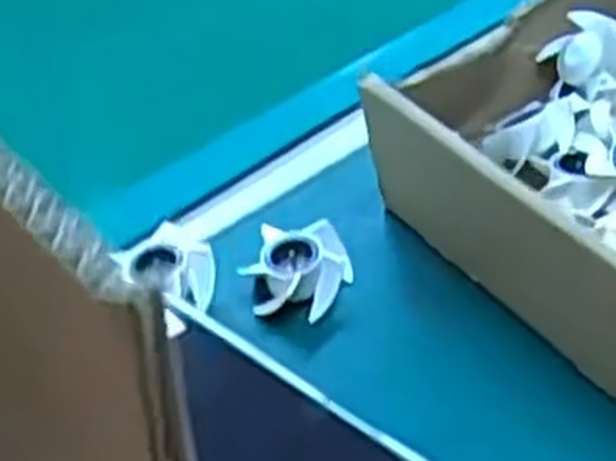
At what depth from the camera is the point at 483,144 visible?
48.8cm

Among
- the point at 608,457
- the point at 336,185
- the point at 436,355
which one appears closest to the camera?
the point at 608,457

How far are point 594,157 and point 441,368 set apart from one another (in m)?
0.113

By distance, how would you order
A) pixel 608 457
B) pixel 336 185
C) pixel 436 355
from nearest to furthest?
1. pixel 608 457
2. pixel 436 355
3. pixel 336 185

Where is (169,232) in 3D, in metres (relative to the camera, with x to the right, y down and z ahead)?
(-0.059, 0.000, 0.492)

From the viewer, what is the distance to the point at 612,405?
40.1 cm

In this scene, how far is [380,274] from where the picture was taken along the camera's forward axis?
47.5cm

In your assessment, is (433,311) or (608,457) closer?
(608,457)

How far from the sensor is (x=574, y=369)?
41.5cm

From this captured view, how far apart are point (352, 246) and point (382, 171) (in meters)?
0.035

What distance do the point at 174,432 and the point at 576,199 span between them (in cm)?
30.9

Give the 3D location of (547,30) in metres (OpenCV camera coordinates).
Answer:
(0.112, -0.094, 0.507)

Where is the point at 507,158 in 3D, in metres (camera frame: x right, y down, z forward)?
(0.088, -0.032, 0.485)

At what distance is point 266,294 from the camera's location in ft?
1.545

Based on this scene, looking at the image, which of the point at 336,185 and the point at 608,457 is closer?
the point at 608,457

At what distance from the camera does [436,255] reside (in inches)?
18.62

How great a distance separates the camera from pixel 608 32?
501mm

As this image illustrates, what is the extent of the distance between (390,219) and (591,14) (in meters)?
0.135

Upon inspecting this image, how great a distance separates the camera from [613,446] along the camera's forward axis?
0.394 m

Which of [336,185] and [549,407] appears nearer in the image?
[549,407]

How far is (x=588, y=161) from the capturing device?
0.466m

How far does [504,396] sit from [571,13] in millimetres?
188

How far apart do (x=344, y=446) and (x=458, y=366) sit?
82mm
